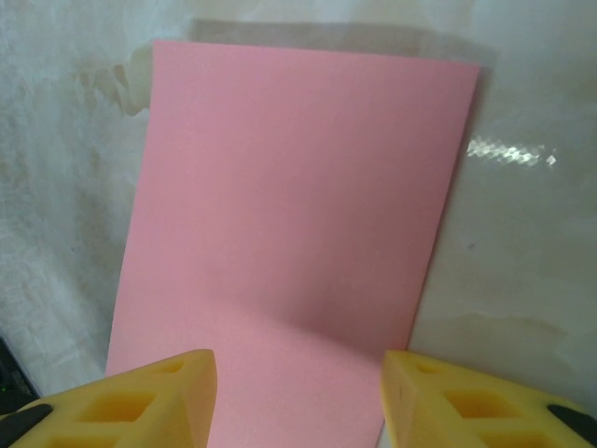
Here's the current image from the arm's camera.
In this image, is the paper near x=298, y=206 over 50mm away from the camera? yes
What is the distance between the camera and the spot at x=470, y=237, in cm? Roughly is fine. Close to 8cm.
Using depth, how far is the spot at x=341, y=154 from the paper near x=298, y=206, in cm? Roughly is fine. The distance is about 2cm.
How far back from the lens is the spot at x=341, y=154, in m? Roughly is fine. Roughly 0.09m.
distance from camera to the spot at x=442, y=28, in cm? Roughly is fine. I'd estimate 7cm.
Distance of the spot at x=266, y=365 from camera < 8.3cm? no
